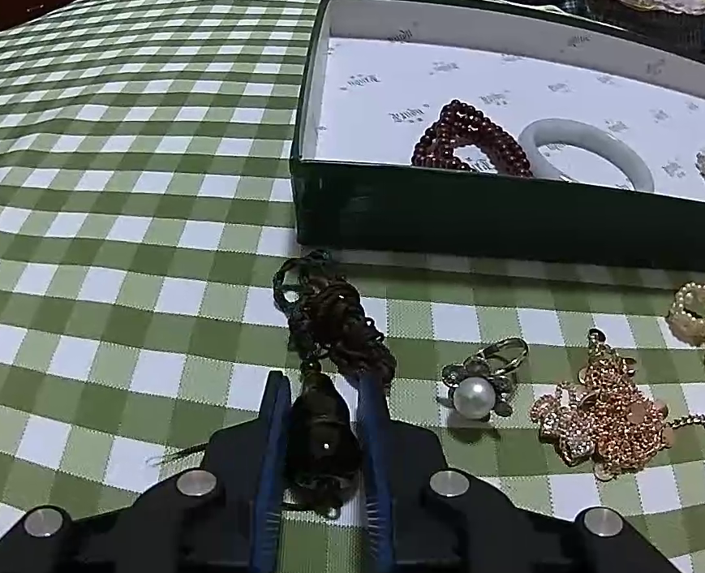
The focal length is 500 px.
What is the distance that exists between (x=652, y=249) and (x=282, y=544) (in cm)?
16.3

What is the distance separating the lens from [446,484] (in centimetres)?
7.6

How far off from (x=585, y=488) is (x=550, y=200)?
0.291 feet

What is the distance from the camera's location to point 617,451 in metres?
0.122

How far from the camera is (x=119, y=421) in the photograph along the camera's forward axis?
123 millimetres

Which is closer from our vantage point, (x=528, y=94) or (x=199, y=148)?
(x=199, y=148)

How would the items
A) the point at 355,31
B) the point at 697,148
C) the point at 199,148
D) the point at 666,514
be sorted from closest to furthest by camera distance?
the point at 666,514, the point at 199,148, the point at 697,148, the point at 355,31

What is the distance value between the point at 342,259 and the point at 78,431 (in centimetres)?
10.1

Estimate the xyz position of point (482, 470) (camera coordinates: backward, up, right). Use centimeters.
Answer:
(-12.2, -4.8, 3.4)

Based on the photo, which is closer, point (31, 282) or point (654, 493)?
point (654, 493)

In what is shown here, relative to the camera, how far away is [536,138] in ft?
0.729

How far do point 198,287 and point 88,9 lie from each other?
1.239 feet

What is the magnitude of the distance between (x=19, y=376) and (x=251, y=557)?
10.9 centimetres

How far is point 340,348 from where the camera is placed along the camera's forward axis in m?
0.141

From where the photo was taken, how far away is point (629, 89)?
0.296 meters

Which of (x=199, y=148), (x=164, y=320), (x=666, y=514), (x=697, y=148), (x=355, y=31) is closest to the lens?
(x=666, y=514)

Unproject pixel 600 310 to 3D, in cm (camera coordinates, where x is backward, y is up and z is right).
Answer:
(-16.2, -0.9, 8.8)

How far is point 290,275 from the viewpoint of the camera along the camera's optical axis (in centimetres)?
16.3

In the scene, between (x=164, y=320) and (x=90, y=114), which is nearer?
(x=164, y=320)

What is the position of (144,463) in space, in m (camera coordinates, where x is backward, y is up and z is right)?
(-0.116, -0.046, -0.053)

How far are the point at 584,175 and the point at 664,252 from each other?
0.200 feet

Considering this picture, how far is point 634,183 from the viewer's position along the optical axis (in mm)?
212

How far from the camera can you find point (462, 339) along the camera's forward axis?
150 mm
